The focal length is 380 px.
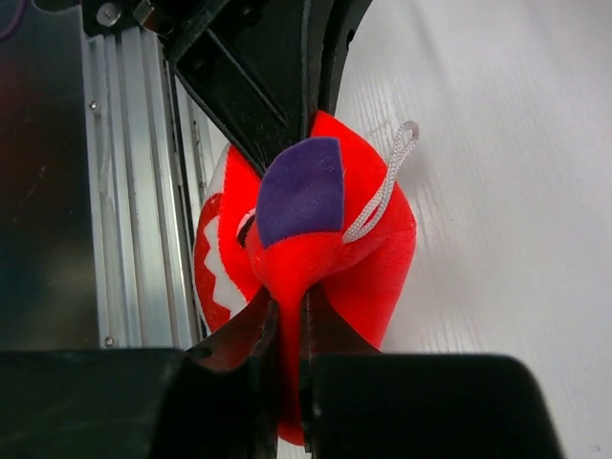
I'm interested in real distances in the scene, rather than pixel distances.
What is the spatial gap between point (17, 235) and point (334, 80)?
377 millimetres

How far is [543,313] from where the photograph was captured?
0.27 metres

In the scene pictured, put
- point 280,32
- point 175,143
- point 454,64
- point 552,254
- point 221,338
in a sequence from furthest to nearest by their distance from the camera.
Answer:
point 175,143 → point 454,64 → point 552,254 → point 280,32 → point 221,338

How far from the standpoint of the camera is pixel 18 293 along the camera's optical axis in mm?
366

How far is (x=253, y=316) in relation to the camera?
0.10 m

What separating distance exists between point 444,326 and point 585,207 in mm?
138

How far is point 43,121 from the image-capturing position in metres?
0.40

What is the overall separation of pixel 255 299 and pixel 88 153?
1.172 feet

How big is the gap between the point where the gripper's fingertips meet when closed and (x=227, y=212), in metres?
0.04

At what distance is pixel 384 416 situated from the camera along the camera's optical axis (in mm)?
30

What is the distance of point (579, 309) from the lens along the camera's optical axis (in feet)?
0.88

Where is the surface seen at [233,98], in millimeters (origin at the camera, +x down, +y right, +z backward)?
(-57, -32, -161)

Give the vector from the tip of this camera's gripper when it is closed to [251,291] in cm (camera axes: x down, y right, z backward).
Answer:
(0.5, -1.8, -0.5)

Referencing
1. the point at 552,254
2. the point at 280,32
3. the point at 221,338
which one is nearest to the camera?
the point at 221,338

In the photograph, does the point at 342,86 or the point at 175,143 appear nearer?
the point at 342,86

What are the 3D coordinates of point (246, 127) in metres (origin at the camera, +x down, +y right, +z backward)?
(-0.044, -0.026, -0.160)

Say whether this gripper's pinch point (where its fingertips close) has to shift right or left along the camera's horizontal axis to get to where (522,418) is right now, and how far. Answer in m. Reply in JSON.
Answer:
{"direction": "right", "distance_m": 0.022}

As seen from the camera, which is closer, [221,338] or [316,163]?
[221,338]

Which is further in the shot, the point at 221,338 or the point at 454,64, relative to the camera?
the point at 454,64

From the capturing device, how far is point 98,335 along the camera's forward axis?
34.1 cm

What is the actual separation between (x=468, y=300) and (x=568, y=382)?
8.4cm

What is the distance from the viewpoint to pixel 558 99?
0.30 m

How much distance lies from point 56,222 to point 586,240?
46.7 centimetres

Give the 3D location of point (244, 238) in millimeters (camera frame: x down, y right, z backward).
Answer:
(3, -26, -157)

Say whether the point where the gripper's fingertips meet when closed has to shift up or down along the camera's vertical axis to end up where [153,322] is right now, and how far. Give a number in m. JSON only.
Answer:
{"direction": "down", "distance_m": 0.061}

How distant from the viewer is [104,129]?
1.262 feet

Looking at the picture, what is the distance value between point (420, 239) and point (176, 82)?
28.6cm
